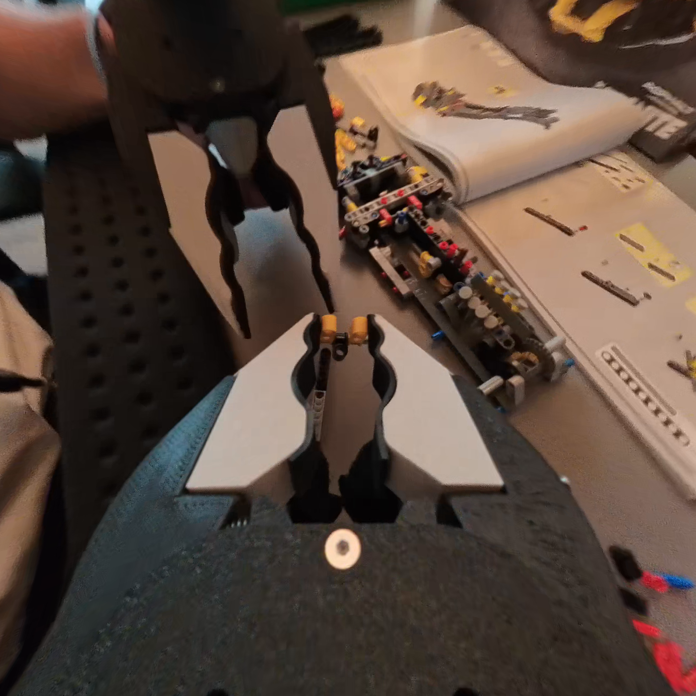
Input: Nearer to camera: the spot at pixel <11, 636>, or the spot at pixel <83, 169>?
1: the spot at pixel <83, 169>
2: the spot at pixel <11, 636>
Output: 2
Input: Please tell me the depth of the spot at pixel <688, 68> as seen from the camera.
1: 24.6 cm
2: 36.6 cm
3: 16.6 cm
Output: 1
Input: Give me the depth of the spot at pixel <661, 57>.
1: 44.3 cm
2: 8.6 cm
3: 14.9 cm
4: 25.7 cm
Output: 4
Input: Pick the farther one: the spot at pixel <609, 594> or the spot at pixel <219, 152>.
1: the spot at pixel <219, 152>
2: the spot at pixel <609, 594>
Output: 1
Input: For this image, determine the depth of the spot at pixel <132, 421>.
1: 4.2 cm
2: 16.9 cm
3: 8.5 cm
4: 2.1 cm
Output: 2
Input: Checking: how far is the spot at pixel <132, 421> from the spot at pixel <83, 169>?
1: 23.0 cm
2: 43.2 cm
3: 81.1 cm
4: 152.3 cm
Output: 1
